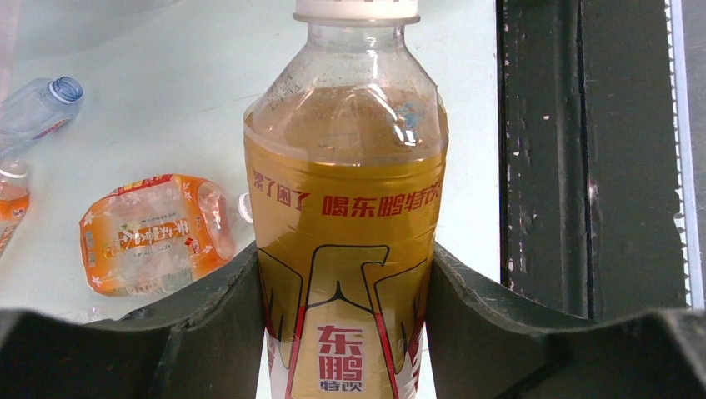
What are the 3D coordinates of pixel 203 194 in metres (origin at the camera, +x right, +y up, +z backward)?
(-0.149, 0.005, -0.358)

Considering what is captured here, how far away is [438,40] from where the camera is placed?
13.43 inches

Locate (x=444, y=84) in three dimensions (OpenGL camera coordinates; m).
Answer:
(0.086, 0.107, -0.334)

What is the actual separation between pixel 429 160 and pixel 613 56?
0.974 ft

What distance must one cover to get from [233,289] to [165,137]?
0.410m

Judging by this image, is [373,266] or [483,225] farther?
[483,225]

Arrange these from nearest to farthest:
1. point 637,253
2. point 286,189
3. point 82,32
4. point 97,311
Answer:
1. point 286,189
2. point 637,253
3. point 97,311
4. point 82,32

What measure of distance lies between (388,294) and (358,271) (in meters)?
0.013

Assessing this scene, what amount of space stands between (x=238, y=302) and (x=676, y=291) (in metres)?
0.313

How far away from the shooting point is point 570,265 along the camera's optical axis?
281mm

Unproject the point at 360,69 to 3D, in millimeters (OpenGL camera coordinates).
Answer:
(2, 31, -86)

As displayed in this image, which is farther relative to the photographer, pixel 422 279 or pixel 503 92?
pixel 503 92

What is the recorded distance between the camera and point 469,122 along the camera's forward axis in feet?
1.058

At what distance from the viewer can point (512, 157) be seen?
30.5 cm

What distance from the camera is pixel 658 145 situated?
0.271m

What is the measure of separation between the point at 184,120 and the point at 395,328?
1.333 feet

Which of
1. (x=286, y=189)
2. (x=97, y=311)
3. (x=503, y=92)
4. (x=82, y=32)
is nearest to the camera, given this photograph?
(x=286, y=189)

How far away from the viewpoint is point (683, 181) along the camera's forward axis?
26.4 centimetres

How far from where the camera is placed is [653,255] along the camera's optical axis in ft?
0.861

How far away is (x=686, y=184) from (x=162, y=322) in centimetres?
34.7

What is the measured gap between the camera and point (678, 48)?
27.6 cm

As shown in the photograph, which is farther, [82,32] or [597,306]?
[82,32]

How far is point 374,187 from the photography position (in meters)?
0.085
